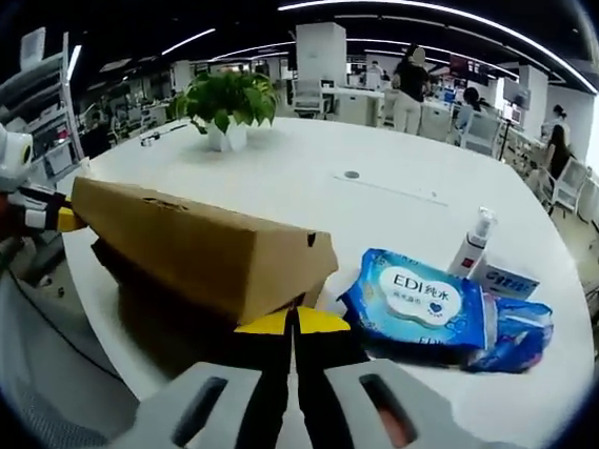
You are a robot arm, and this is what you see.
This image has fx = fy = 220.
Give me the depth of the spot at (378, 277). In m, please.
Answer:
0.239 m
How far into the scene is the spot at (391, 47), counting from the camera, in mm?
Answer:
4172 mm
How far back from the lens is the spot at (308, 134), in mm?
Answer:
835 mm
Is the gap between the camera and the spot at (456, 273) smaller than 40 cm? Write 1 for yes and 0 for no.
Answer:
1
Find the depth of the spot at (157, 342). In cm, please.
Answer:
20.3 cm
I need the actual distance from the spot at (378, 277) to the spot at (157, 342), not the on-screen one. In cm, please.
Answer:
27.9 cm
